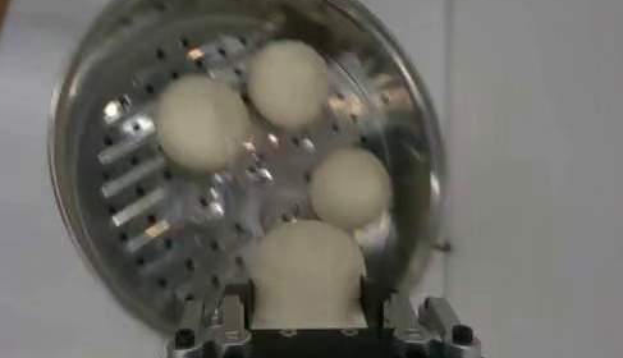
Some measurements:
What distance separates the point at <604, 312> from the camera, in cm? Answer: Measured from the camera, the point at <604, 312> is 42.9 cm away.
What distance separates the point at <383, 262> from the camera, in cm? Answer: Measured from the camera, the point at <383, 262> is 35.5 cm away.
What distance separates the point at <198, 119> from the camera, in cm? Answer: Measured from the camera, the point at <198, 119> is 30.9 cm away.
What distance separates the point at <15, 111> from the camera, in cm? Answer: Measured from the camera, the point at <15, 111> is 43.5 cm away.
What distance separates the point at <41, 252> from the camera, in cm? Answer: Measured from the camera, the point at <41, 252> is 41.5 cm away.
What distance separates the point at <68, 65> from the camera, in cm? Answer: Measured from the camera, the point at <68, 65> is 25.8 cm away.
